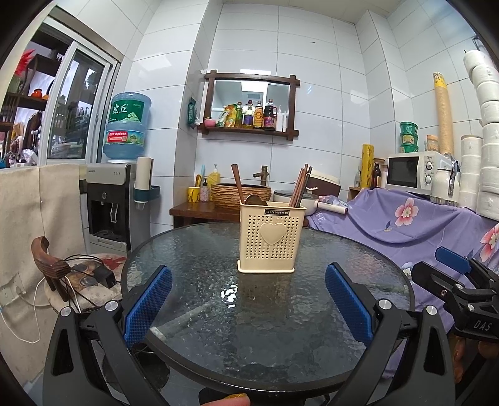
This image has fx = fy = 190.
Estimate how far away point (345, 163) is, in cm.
143.4
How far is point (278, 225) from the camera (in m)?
0.399
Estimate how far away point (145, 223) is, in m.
1.049
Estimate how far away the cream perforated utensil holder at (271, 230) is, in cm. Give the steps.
Actual size ≈ 13.2 cm
Opposite edges: (239, 236), (299, 239)
Size in pixels = √((299 - 239)² + (239 - 236)²) = 60 px
Depth = focal length · actual size / size in pixels = 190 · 13.2 / 60 = 41.8 cm
